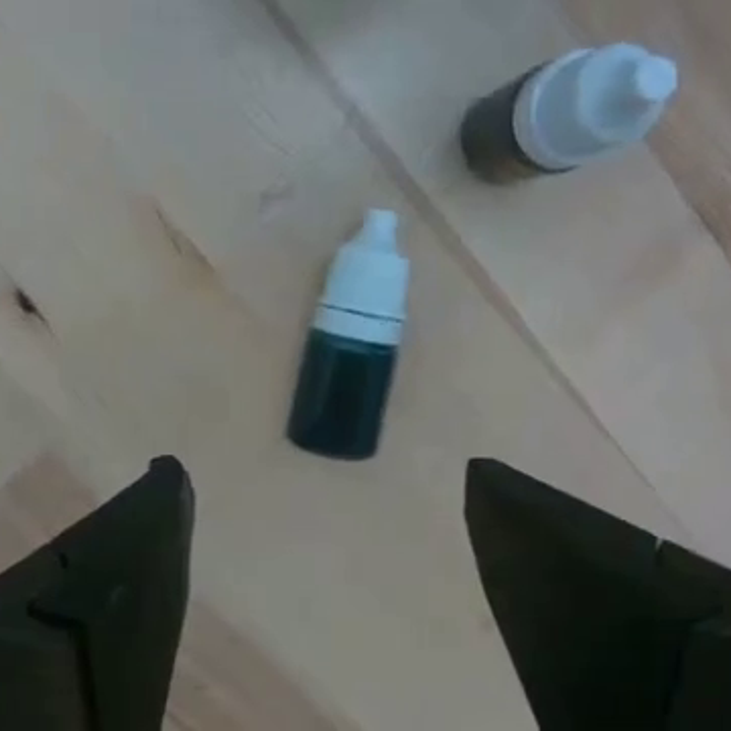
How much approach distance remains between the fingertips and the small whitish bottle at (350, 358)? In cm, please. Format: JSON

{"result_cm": 2.8}

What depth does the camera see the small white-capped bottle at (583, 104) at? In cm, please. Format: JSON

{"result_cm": 9.6}

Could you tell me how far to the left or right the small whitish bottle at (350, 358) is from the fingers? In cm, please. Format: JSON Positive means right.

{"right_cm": 0.6}

